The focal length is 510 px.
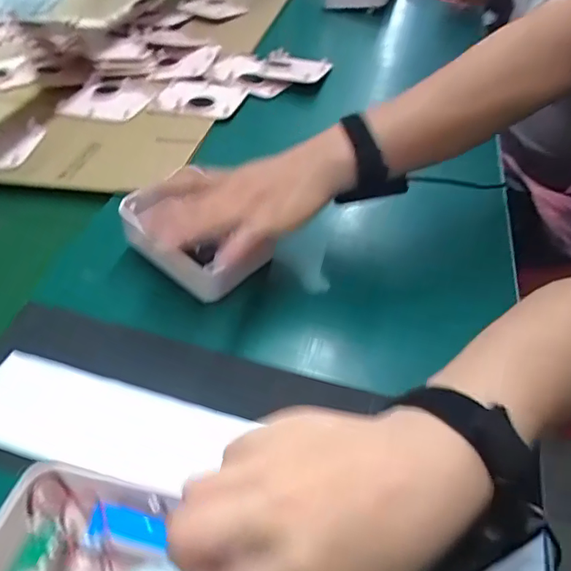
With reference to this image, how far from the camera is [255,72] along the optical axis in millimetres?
783

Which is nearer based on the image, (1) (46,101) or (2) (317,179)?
(2) (317,179)

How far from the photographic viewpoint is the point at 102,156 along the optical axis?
0.621 m

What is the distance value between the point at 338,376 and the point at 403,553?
14.95 inches

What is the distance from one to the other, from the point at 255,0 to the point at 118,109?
512mm

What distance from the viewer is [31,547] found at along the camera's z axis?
253mm

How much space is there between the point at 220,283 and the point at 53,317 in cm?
14.6

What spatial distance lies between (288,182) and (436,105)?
0.143m

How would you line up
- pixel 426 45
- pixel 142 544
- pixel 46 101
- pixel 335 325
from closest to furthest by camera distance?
pixel 142 544 → pixel 335 325 → pixel 46 101 → pixel 426 45

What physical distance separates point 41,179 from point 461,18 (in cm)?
89.4

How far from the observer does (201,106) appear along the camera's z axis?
71.5 centimetres

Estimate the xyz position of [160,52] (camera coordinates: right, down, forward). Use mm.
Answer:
(-203, -377, 832)

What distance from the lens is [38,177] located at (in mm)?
607

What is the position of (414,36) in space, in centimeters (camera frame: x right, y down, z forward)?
(27.3, -52.8, 108.8)

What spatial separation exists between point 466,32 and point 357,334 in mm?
874

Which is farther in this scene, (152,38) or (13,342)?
(152,38)

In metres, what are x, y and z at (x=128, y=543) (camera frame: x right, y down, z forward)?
(-0.074, 0.122, 0.243)

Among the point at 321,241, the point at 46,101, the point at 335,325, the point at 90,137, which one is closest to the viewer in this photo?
the point at 321,241

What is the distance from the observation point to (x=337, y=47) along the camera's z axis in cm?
111.4

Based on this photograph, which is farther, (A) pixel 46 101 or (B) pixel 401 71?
(B) pixel 401 71

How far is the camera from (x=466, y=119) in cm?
45.0

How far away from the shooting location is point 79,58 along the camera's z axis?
2.635 ft

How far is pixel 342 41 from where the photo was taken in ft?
3.606
